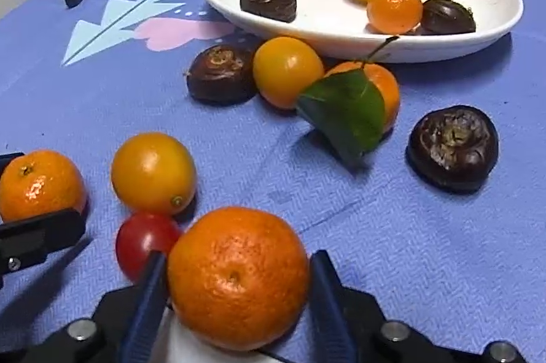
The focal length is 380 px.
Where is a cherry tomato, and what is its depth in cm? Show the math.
Pixel: (143, 233)
Edge pixels: (118, 262), (168, 216)
Apparent size = sqrt((168 - 118)^2 + (262 - 216)^2) = 68 px
Physical size ≈ 2.5 cm
Depth = focal length * physical size / apparent size = 380 * 2.5 / 68 = 14.0 cm
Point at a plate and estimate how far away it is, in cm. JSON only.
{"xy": [330, 20], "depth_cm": 24.7}
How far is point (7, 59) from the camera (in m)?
0.322
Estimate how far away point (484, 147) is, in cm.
13.8
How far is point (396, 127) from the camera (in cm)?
17.9
